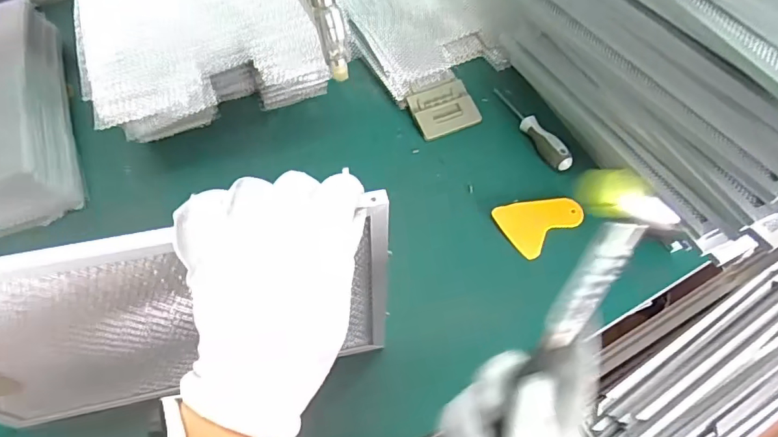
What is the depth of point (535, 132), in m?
0.640
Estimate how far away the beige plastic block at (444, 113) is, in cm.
66.6
